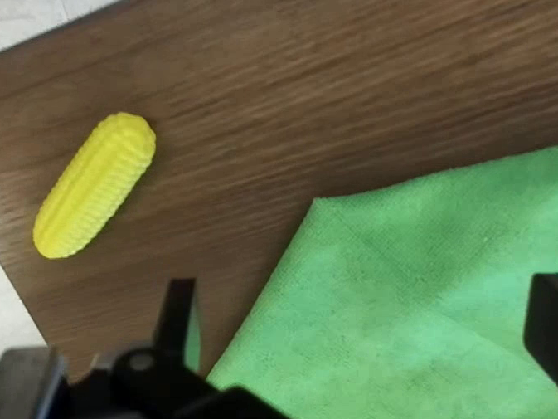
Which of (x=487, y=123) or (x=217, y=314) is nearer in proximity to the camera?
(x=487, y=123)

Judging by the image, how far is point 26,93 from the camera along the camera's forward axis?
31.3 cm

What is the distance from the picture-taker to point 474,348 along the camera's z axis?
34.4cm

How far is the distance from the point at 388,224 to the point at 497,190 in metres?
0.06

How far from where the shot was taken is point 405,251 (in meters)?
0.32

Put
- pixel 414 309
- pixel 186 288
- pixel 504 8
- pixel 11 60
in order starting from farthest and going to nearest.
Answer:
pixel 414 309, pixel 11 60, pixel 504 8, pixel 186 288

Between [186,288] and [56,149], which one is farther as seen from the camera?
[56,149]

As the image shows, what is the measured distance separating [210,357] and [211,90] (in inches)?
6.37

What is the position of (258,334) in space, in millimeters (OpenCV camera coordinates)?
(-12, 72, 345)

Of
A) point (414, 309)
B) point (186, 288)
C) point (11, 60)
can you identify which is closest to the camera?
point (186, 288)

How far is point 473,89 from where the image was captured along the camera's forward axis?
296 millimetres

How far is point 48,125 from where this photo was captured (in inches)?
12.53

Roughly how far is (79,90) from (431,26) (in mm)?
175

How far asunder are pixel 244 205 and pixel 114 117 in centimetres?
8.0

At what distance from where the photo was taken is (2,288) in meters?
1.18

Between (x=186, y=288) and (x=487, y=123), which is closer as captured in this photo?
(x=186, y=288)

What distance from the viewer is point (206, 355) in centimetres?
36.6

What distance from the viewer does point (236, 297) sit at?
349mm

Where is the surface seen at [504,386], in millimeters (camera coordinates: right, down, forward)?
(131, 103, 353)

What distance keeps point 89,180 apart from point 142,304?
0.09m

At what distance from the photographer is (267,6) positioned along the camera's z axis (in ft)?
0.95

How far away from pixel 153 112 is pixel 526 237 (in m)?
0.20

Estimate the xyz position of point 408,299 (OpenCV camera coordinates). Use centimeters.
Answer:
(7.0, 4.9, 33.1)
